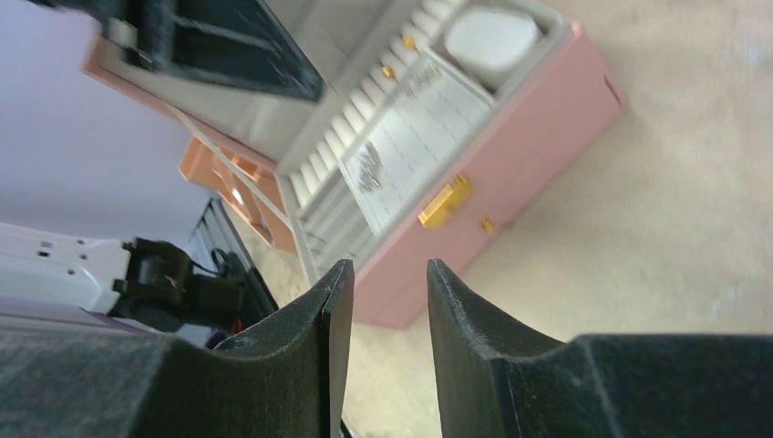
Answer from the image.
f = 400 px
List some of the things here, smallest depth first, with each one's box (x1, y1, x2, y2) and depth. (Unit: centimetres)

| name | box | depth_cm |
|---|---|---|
| pink box | [354, 22, 625, 328] | 22.1 |
| white round container | [445, 5, 541, 89] | 22.6 |

